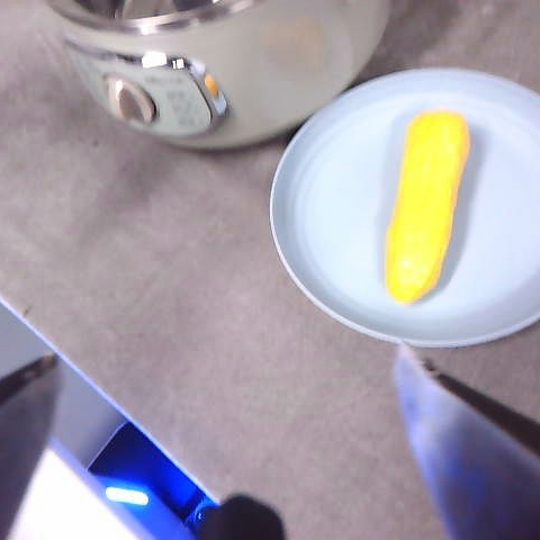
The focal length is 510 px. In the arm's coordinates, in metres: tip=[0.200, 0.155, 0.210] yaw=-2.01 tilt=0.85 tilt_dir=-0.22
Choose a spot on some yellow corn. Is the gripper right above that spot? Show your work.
Yellow corn: pixel (425, 203)
Where the gripper would land: (304, 451)
Gap right in the image ≈ 0.086 m
Gap up in the image ≈ 0.140 m
Image right, in the arm's axes = (cos(yaw), sin(yaw)) = (cos(-2.01), sin(-2.01)) = (-0.425, -0.905)
Image up, in the arm's axes = (-sin(yaw), cos(yaw)) = (0.905, -0.425)
Move = gap right × image right + gap up × image up = 0.086 × (-0.425, -0.905) + 0.140 × (0.905, -0.425) = (0.090, -0.137) m
Goal = tip + move = (0.200, 0.155) + (0.090, -0.137) = (0.290, 0.018) m
Length of the move = √(0.090² + (-0.137)²) = 0.164 m
Lined up (within 0.02 m)? 0.164 ≥ 0.02, so no
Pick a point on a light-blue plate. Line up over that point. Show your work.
Light-blue plate: pixel (336, 215)
Where the gripper would land: (304, 451)
Gap right in the image ≈ 0.032 m
Gap up in the image ≈ 0.157 m
Image right, in the arm's axes = (cos(yaw), sin(yaw)) = (cos(-2.01), sin(-2.01)) = (-0.425, -0.905)
Image up, in the arm's axes = (-sin(yaw), cos(yaw)) = (0.905, -0.425)
Move = gap right × image right + gap up × image up = 0.032 × (-0.425, -0.905) + 0.157 × (0.905, -0.425) = (0.128, -0.096) m
Goal = tip + move = (0.200, 0.155) + (0.128, -0.096) = (0.328, 0.059) m
Length of the move = √(0.128² + (-0.096)²) = 0.160 m
Lined up before the move (within 0.02 m)? 0.160 ≥ 0.02, so no
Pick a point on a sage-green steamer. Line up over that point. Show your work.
Sage-green steamer: pixel (314, 68)
Where the gripper would land: (304, 451)
Gap right in the image ≈ 0.025 m
Gap up in the image ≈ 0.232 m
Image right, in the arm's axes = (cos(yaw), sin(yaw)) = (cos(-2.01), sin(-2.01)) = (-0.425, -0.905)
Image up, in the arm's axes = (-sin(yaw), cos(yaw)) = (0.905, -0.425)
Move = gap right × image right + gap up × image up = 0.025 × (-0.425, -0.905) + 0.232 × (0.905, -0.425) = (0.199, -0.121) m
Goal = tip + move = (0.200, 0.155) + (0.199, -0.121) = (0.399, 0.034) m
Length of the move = √(0.199² + (-0.121)²) = 0.233 m
Lined up before the move (within 0.02 m)? 0.233 ≥ 0.02, so no
